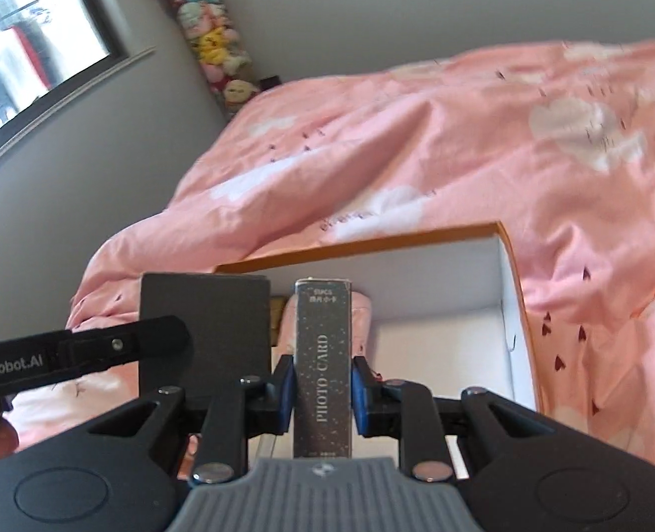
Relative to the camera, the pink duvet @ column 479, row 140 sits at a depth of 44.4 cm.
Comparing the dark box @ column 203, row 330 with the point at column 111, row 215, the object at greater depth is the point at column 111, row 215.
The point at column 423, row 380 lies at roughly 33.9 cm from the camera.
